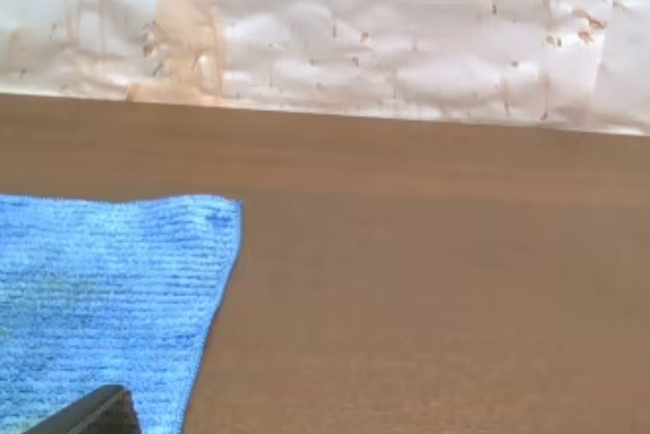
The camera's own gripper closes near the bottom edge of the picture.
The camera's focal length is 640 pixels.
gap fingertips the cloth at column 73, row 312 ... 30.0 cm.
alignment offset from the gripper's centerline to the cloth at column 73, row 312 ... 18.4 cm to the left, 13.8 cm down.
